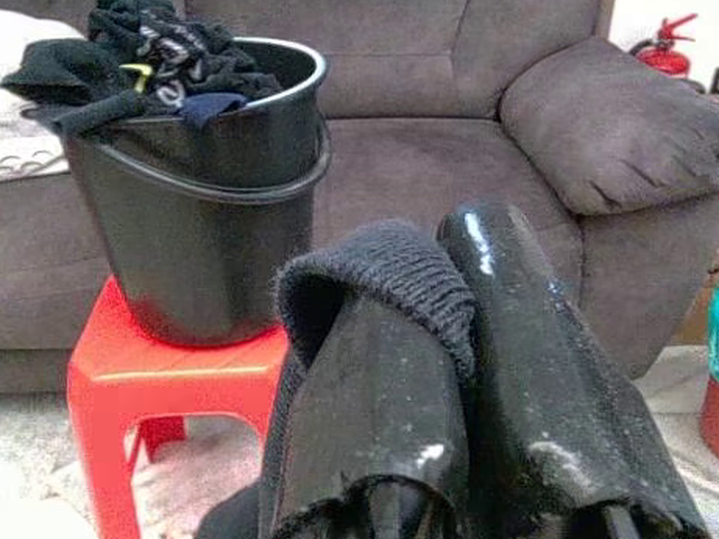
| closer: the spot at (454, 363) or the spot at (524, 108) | spot at (454, 363) |
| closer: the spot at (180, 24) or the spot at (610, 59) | spot at (180, 24) |
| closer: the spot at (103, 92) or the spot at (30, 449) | spot at (103, 92) |
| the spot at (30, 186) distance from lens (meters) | 1.04 |
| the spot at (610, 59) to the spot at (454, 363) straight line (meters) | 1.28 |
